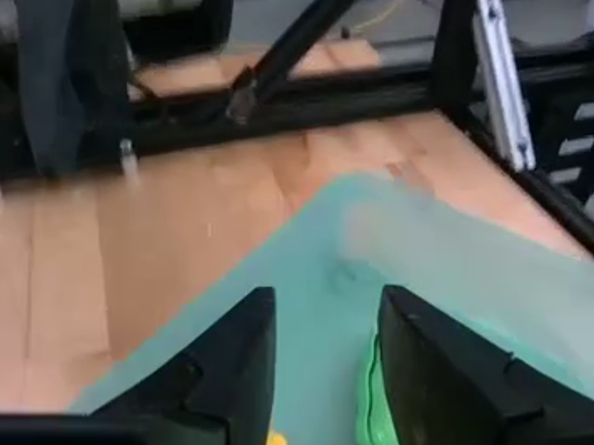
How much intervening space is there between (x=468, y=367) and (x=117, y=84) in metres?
0.154

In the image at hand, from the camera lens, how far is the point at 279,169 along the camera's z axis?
1.486 ft

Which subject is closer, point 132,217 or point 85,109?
point 85,109

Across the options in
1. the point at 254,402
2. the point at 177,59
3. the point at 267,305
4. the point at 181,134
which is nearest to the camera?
the point at 254,402

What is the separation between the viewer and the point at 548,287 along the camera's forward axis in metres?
0.300

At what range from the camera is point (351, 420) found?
0.285 metres

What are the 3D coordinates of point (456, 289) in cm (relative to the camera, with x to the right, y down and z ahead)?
(9.9, 4.1, 33.9)

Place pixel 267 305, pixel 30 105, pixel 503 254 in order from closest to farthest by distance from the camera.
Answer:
1. pixel 267 305
2. pixel 30 105
3. pixel 503 254

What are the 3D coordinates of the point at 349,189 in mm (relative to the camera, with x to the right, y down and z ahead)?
(32, -21, 336)

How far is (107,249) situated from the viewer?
0.373m

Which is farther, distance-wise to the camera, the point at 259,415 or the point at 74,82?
the point at 74,82

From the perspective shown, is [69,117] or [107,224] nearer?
[69,117]

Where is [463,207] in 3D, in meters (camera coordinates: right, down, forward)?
(0.129, -0.012, 0.425)

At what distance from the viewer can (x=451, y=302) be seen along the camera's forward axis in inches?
13.53

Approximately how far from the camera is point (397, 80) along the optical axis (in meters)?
0.540

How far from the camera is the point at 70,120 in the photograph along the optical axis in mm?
151

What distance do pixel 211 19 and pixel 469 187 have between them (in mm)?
296

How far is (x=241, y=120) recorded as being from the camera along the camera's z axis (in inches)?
18.44

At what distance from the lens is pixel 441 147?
1.605 ft

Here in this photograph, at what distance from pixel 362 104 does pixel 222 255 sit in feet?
0.726

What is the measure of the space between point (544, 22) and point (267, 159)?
9.064ft

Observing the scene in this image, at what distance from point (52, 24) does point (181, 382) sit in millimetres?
128

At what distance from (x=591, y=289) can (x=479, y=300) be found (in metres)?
0.066
